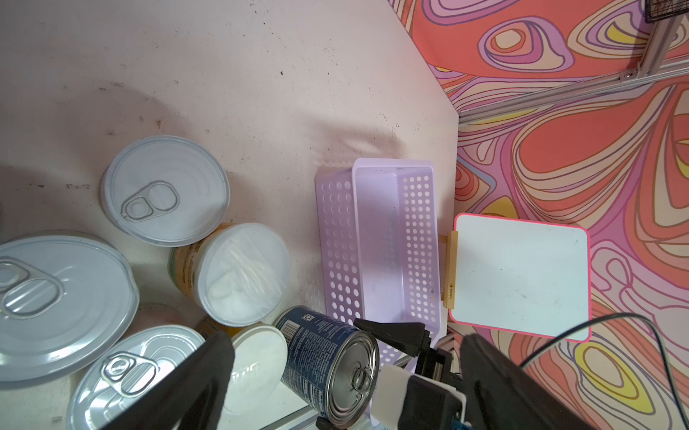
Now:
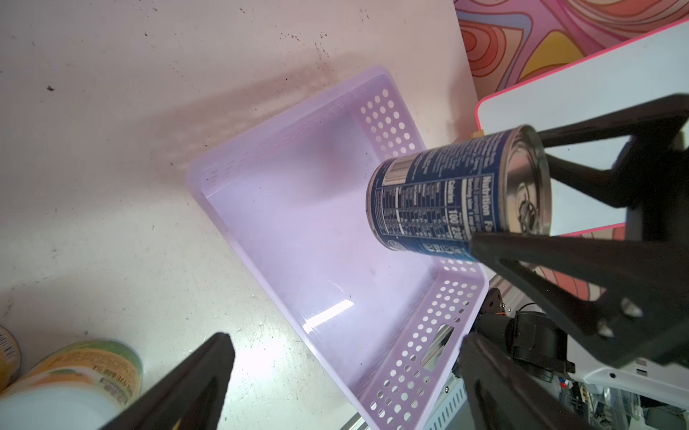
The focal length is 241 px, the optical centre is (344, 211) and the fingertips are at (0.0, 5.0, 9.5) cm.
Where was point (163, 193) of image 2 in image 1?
[300, 162]
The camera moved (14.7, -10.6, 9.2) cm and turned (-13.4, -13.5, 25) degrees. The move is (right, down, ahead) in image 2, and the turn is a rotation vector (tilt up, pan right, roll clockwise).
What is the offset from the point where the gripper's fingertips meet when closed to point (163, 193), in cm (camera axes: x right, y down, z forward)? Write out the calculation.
Same point in image 1: (300, 162)
Lens distortion: small
Without the rotation = (300, 162) rotated by (13.4, 13.5, -25) degrees = (325, 116)
Shift in x = 325 − 163 = 162 px
Pixels from centre = 325 − 344 = -19 px
Depth = (focal length × move right − pixels from centre × move ahead) / shift = (241 × 14.7 − (-19) × 9.2) / 162 = (3542.7 − (-174.8)) / 162 = 3717.5 / 162 = 22.9 cm
Right of the camera = (x − centre x) × depth / focal length = (163 − 344) × 22.9 / 241 = -17.2 cm
Down from the camera = (y − centre y) × depth / focal length = (193 − 211) × 22.9 / 241 = -1.7 cm
Offset = (right, down, depth) − fingertips = (-17.2, -1.7, 22.9) − (0.0, 5.0, 9.5) = (-17.2, -6.7, 13.4) cm
Is that point where the fingertips would close? no
